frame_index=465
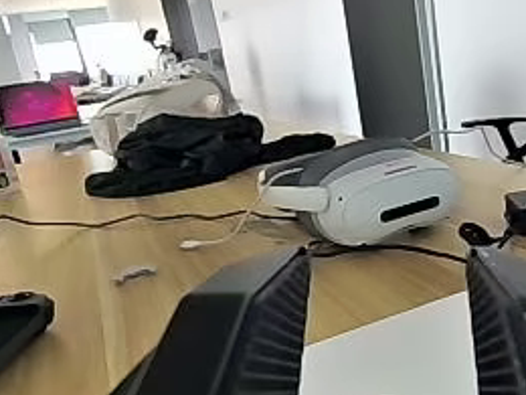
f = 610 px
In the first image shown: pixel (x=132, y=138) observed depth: 135 cm
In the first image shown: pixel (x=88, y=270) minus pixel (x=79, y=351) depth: 22 cm
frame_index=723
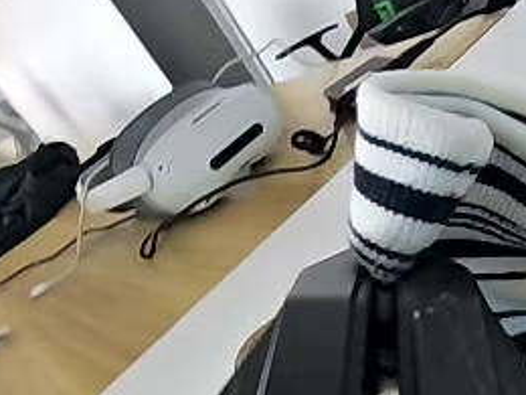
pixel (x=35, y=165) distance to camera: 127 cm
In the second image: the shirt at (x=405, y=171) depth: 8 cm
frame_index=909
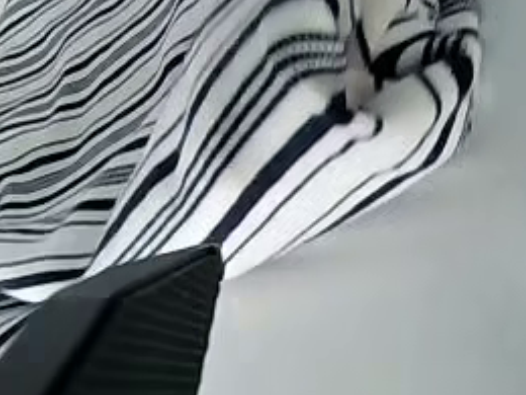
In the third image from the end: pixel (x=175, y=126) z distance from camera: 134 cm
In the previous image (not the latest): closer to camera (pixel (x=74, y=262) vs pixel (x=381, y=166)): Pixel (x=381, y=166)
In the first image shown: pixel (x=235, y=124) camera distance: 134 cm
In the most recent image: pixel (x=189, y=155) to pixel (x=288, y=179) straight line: 3 cm
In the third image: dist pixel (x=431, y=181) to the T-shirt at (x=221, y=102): 5 cm
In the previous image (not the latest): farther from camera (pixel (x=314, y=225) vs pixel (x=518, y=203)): Pixel (x=314, y=225)
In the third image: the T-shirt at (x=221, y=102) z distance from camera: 14 cm
